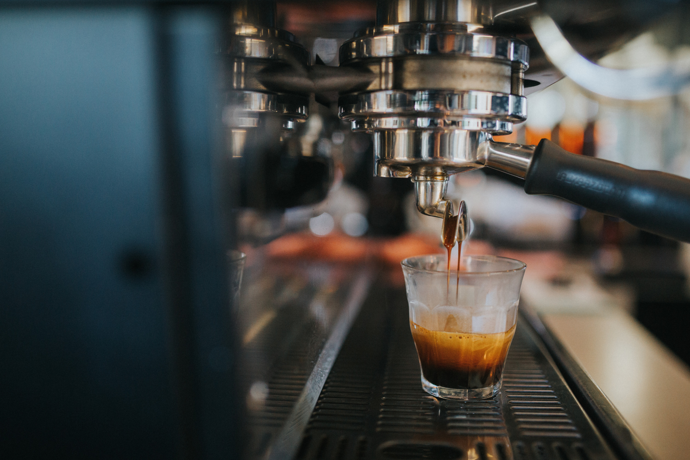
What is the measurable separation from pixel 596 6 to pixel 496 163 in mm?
128

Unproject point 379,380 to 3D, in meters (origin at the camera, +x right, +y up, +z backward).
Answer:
(0.03, -0.14, -0.51)

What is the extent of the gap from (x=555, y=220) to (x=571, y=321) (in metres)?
1.85

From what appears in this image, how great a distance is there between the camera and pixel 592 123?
2.84 metres

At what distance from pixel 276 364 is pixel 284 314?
134 millimetres

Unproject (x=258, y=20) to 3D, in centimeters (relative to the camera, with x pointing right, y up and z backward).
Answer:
(-5, 13, -36)

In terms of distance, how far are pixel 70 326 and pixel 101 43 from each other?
0.48 ft

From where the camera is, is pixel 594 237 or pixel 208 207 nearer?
pixel 208 207

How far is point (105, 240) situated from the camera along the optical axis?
0.29 m

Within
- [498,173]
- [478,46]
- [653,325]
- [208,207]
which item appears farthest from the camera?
[653,325]

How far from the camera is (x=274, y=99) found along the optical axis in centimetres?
41

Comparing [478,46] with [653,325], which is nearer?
[478,46]

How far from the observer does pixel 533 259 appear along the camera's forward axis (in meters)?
2.41

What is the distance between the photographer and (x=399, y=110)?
0.39 meters

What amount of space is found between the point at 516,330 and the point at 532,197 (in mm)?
2355

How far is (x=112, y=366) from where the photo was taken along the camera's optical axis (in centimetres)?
30

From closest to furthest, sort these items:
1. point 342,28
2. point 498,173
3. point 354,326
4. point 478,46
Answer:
point 478,46, point 342,28, point 354,326, point 498,173

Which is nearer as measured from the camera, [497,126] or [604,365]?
[497,126]

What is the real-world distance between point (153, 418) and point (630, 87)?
0.84m

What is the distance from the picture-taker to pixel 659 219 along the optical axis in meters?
0.34

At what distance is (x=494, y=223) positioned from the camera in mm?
2834

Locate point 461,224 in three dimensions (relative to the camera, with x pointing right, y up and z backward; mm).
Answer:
(99, 5, -474)

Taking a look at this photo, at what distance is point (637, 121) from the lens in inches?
119
